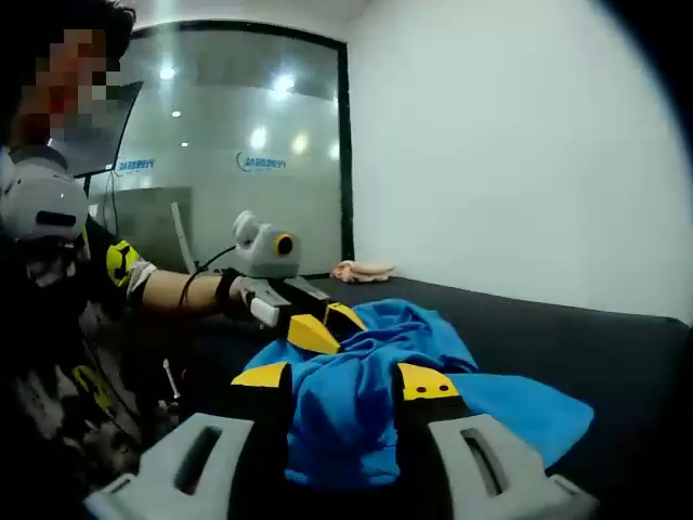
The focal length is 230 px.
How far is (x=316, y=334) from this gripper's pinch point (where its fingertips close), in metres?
0.071

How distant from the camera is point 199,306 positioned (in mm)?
305

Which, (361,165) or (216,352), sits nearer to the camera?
(216,352)

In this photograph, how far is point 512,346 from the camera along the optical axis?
0.236 metres

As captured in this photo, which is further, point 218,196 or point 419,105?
point 218,196

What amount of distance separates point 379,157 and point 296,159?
0.406 meters

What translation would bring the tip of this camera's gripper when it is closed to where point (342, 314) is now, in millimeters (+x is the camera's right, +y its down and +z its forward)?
(-14, 3, 112)

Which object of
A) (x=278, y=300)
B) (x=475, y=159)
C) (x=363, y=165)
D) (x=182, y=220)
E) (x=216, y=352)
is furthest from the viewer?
(x=363, y=165)

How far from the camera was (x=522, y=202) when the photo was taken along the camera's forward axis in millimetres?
438

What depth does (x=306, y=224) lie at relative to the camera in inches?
43.12

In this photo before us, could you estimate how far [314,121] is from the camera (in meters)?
1.056

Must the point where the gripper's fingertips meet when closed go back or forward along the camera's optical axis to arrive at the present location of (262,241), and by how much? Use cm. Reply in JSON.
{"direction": "forward", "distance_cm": 12.5}

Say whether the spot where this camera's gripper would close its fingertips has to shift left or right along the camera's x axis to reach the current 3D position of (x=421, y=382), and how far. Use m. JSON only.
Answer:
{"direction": "right", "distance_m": 0.021}

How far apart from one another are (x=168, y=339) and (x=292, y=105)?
1291 mm

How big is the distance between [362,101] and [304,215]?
688mm

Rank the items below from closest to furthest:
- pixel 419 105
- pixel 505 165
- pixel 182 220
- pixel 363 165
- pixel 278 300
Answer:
pixel 278 300 < pixel 505 165 < pixel 419 105 < pixel 182 220 < pixel 363 165

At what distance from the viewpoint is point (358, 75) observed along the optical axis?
3.262 ft

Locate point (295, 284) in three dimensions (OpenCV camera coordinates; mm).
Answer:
(-63, 31, 282)

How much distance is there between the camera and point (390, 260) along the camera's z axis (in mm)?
932

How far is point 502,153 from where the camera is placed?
0.460 meters

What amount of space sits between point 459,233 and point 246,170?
0.909 metres

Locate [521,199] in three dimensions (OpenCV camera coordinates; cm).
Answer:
(44.6, -15.2, 44.0)

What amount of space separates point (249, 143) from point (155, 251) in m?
0.659

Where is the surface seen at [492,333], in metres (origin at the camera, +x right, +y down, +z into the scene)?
(0.229, 0.114, 0.291)

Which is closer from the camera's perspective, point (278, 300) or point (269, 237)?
point (278, 300)

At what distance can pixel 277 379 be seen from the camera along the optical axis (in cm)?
8.4

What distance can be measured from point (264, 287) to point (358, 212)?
35.96 inches
